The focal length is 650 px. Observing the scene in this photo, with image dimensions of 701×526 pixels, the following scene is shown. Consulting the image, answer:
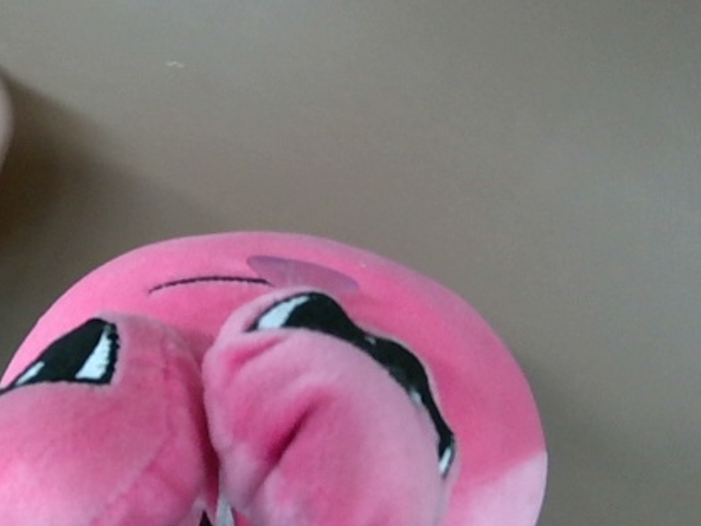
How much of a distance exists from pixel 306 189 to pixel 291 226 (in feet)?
0.08

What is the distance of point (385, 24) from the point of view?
397 mm

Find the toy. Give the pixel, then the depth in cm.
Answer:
[254,427], 11.0 cm

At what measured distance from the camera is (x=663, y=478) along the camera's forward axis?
455mm

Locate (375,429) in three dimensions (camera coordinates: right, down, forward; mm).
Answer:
(4, 28, 110)

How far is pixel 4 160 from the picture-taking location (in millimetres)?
402

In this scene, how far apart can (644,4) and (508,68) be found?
0.271ft

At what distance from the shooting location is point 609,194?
0.42 m

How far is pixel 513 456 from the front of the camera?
16.9cm

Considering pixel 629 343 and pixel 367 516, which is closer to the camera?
pixel 367 516

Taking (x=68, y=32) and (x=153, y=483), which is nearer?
(x=153, y=483)

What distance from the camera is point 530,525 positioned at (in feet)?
0.58

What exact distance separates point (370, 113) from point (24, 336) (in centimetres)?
27.3

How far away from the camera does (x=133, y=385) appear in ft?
0.37

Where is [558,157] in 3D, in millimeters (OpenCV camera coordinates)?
(126, -64, 414)

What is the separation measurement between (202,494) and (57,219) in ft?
1.13

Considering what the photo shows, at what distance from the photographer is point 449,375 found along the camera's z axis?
164 mm

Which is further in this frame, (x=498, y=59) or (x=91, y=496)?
(x=498, y=59)
